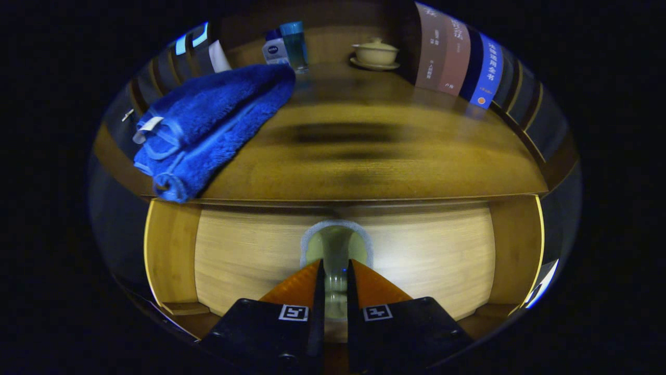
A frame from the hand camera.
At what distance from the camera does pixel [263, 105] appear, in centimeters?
I'd say 13 cm.

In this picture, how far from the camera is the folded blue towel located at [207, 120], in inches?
About 3 in.

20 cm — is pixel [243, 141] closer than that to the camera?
Yes.

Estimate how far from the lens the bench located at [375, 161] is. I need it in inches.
Roughly 4 in from the viewpoint.

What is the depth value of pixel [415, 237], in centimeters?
19 cm from the camera.

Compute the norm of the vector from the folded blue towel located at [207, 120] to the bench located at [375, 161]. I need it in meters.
Somewhere around 0.13 m.

